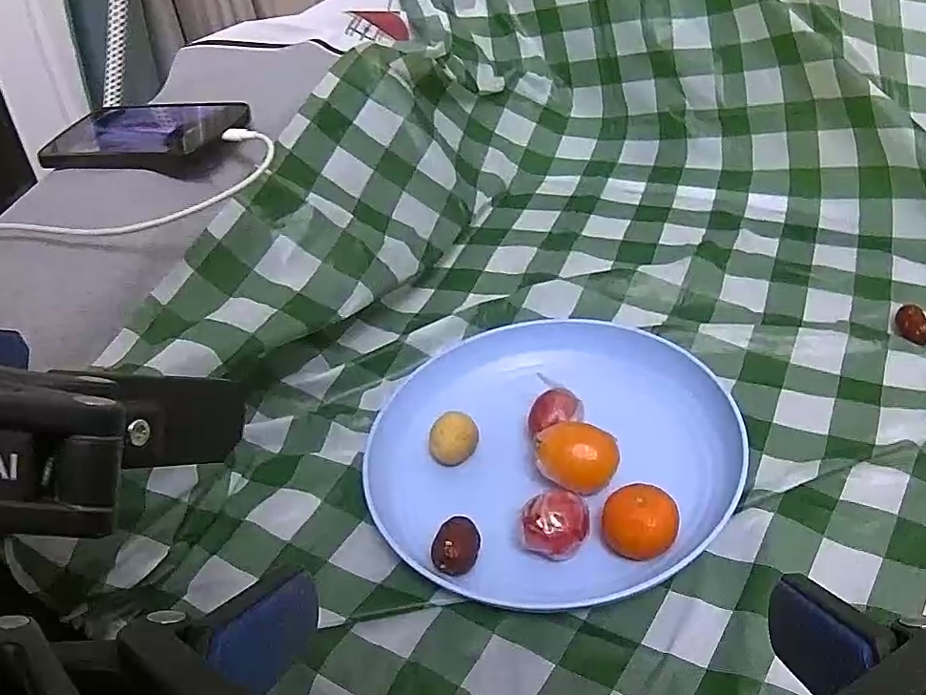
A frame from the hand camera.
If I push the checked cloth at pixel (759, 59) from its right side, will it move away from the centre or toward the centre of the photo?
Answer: toward the centre
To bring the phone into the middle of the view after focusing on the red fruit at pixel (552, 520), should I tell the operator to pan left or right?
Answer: left
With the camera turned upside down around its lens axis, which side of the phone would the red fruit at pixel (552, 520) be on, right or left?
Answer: left
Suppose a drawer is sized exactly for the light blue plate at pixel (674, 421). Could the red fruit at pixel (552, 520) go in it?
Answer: yes
